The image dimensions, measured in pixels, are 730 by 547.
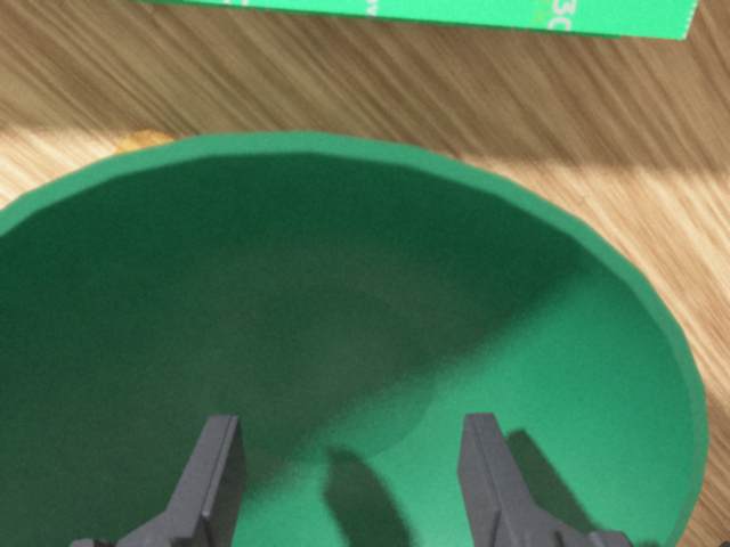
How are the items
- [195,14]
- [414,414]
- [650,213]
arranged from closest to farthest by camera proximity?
[195,14], [650,213], [414,414]

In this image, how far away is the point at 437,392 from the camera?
15.6 cm

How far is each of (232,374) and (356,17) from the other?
0.109 meters

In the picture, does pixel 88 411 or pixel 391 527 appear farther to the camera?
pixel 391 527

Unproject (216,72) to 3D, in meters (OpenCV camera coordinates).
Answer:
(-0.037, -0.050, 0.118)

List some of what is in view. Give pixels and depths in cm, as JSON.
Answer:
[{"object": "bowl", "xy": [330, 347], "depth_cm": 14.8}]

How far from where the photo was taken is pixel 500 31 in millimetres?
115

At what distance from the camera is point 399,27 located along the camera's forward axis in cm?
11.4

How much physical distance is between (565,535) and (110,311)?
120mm

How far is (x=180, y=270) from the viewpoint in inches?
4.95

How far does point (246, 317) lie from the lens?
14.2 cm

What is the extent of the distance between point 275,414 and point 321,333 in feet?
0.120

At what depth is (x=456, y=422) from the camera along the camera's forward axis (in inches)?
6.31

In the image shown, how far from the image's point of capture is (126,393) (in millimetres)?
143

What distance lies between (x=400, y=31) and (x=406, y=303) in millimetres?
73

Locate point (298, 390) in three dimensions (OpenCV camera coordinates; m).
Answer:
(-0.022, 0.038, 0.155)

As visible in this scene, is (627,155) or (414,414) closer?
(627,155)

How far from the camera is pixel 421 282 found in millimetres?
135
